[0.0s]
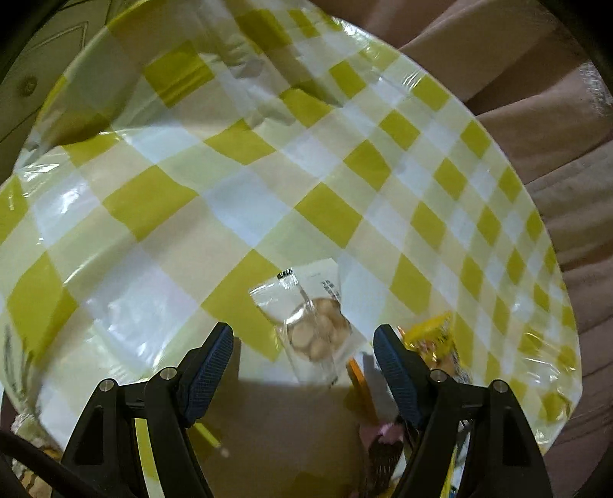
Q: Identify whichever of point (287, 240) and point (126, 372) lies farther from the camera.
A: point (287, 240)
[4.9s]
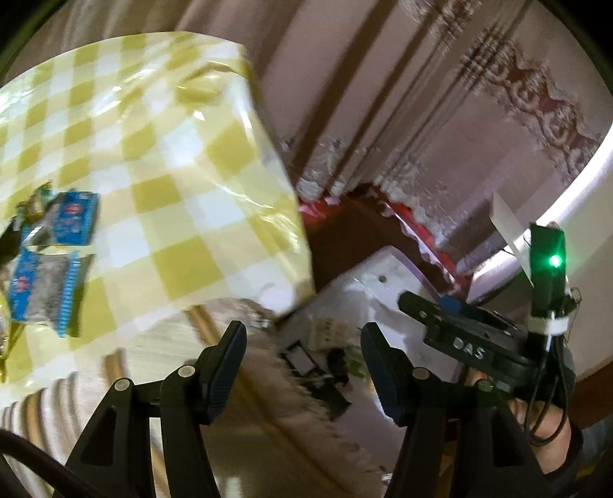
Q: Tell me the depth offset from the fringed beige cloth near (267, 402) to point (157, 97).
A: Something like 4.4 in.
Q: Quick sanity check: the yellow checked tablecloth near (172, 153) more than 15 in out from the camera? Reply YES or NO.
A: NO
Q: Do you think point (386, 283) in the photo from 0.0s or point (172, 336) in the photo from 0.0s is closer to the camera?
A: It looks like point (172, 336) in the photo from 0.0s is nearer.
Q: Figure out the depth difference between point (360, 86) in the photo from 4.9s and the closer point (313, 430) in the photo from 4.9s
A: It's 21.1 in farther away.
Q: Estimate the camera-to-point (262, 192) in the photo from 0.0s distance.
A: About 7.4 in from the camera.
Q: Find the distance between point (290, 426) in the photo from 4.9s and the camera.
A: The camera is 4.5 in from point (290, 426) in the photo from 4.9s.
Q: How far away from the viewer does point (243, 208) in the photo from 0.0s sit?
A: That's 6.8 in.
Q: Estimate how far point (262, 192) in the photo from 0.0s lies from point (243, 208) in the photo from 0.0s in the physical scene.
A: Estimated: 1.0 in.
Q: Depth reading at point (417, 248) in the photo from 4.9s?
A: Estimated at 63.3 in.
